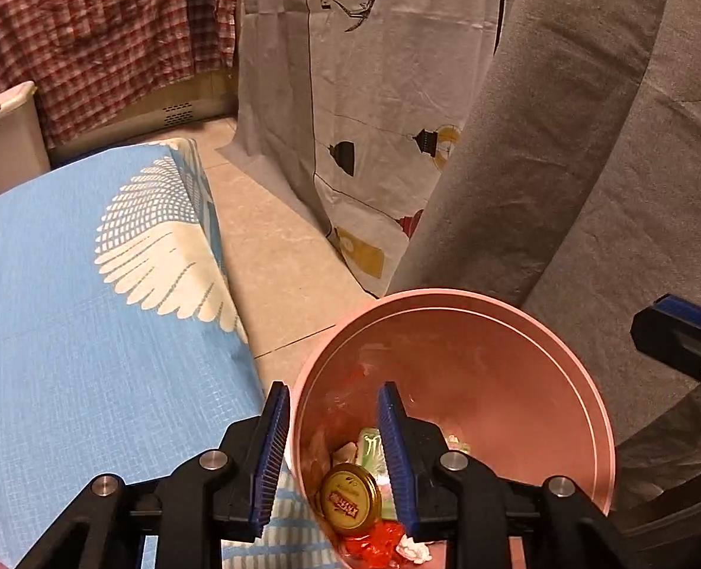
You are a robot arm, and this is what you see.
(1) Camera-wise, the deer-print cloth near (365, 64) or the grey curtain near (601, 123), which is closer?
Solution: the grey curtain
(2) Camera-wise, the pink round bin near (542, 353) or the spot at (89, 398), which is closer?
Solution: the spot at (89, 398)
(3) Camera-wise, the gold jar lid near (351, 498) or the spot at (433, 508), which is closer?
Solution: the spot at (433, 508)
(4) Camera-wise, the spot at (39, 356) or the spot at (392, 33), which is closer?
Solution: the spot at (39, 356)
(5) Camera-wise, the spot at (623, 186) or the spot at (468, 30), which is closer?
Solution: the spot at (623, 186)
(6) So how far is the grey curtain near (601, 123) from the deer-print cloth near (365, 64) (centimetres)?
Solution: 30.6 centimeters
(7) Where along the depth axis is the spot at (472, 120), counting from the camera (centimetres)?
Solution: 28.8 centimeters
